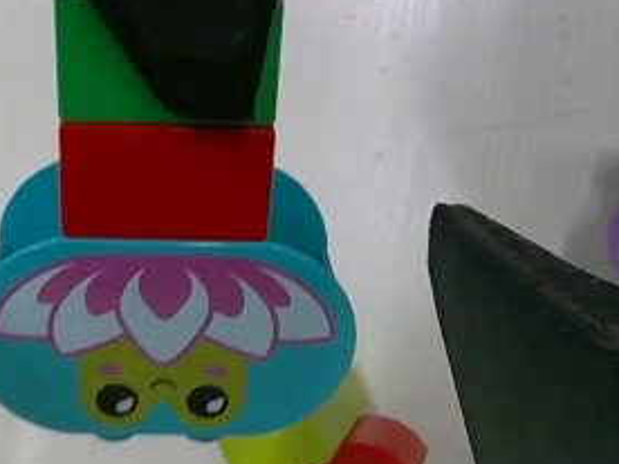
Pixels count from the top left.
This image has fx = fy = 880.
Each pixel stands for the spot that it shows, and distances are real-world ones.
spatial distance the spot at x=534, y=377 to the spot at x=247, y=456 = 18 centimeters
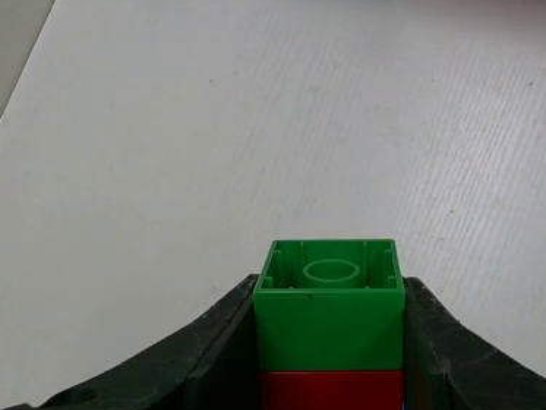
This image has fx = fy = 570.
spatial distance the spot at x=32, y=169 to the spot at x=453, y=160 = 27 centimeters
